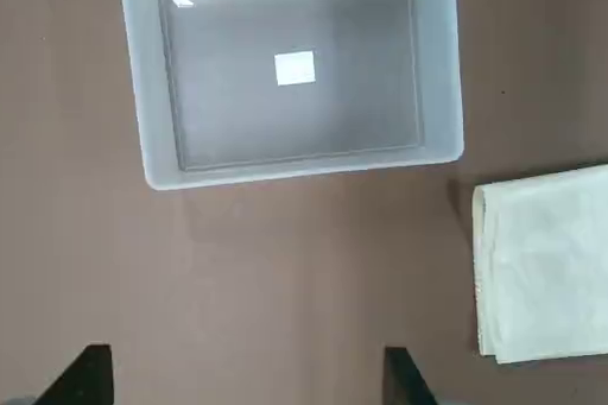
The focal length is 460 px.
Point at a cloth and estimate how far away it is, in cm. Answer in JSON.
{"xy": [564, 239], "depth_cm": 55.9}
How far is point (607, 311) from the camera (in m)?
0.57
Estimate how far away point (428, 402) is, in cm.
10.7
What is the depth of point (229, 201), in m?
0.57
